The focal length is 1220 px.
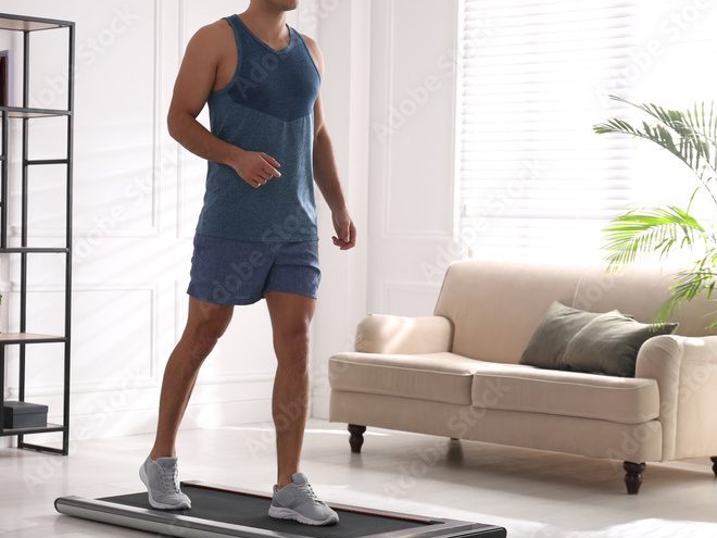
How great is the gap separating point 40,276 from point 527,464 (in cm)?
240

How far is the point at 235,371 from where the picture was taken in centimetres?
660

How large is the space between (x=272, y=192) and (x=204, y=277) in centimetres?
32

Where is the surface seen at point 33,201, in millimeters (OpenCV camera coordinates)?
(-1512, -313, 5675)

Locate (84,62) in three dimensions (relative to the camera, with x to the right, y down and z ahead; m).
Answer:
(-1.32, -1.00, 5.88)

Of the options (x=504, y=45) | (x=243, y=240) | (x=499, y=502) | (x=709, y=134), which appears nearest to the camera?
(x=243, y=240)

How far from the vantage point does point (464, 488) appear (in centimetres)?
467

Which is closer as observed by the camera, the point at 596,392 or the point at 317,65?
the point at 317,65

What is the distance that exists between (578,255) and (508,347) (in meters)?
0.66

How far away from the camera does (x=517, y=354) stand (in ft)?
18.4

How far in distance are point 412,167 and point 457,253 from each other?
1.84 ft

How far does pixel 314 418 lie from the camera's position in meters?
6.75

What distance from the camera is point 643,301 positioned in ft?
17.4

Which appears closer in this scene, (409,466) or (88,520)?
(88,520)

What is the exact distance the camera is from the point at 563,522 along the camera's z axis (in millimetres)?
4077

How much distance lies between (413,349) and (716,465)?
1439 millimetres

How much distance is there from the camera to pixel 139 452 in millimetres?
5502

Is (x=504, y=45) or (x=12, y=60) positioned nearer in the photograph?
(x=12, y=60)

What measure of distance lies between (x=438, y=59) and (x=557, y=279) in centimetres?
157

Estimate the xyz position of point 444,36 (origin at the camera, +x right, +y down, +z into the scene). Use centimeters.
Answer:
(46, -124, 650)

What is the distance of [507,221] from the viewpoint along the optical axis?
20.7ft

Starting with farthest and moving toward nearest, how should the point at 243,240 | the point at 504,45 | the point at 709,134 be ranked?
1. the point at 504,45
2. the point at 709,134
3. the point at 243,240

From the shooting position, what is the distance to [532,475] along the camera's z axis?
5007 millimetres
